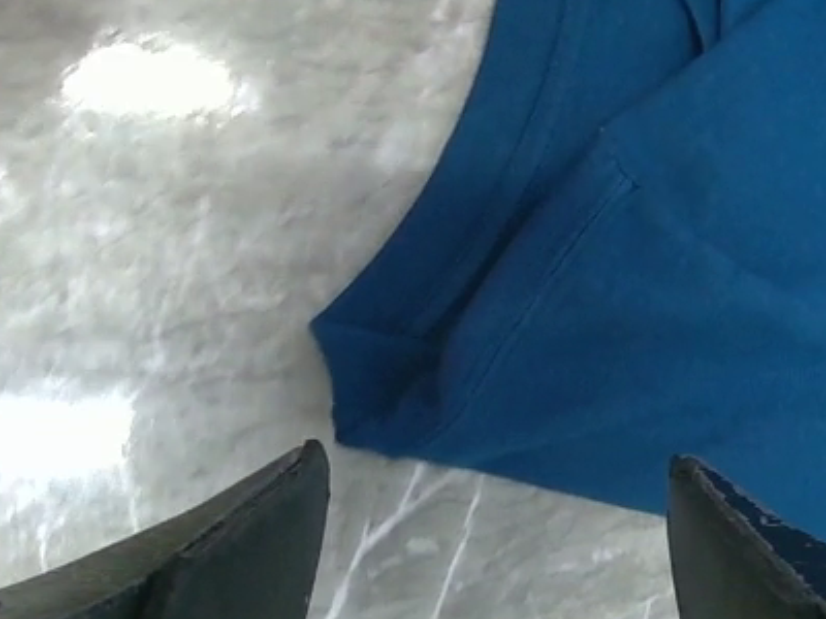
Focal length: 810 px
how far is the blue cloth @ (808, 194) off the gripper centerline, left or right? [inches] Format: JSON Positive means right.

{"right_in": 3.5}

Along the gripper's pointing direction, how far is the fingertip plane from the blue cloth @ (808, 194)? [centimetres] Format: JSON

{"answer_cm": 11.8}

